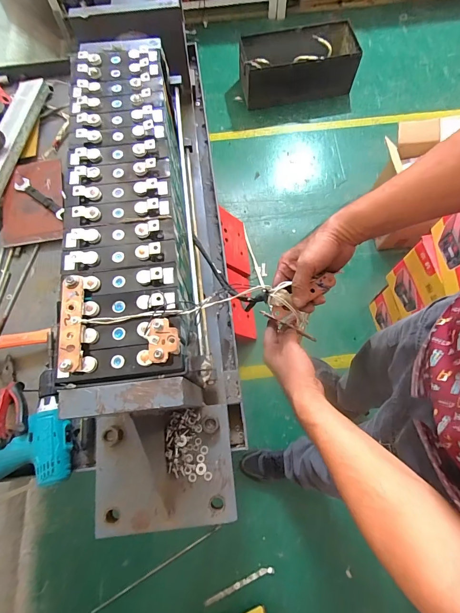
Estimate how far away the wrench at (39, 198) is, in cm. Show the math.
Edge pixels: (15, 181), (63, 214)
True span across the line of sight ~ 13.5 cm
Apparent span = sqrt((63 - 15)**2 + (214 - 181)**2) = 58 px
Focal length ~ 320 px
Distance = focal length * true span / apparent span = 320 * 13.5 / 58 = 74.5 cm
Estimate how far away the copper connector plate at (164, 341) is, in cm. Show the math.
Edge pixels: (164, 318), (164, 363)
True span across the line of sight ~ 4.7 cm
Apparent span = 363 - 318 = 45 px
Distance = focal length * true span / apparent span = 320 * 4.7 / 45 = 33.4 cm
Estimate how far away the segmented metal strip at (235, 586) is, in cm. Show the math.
Edge pixels: (204, 603), (273, 568)
True span across the line of sight ~ 26.0 cm
Apparent span = sqrt((273 - 204)**2 + (603 - 568)**2) = 77 px
Distance = focal length * true span / apparent span = 320 * 26.0 / 77 = 108.1 cm
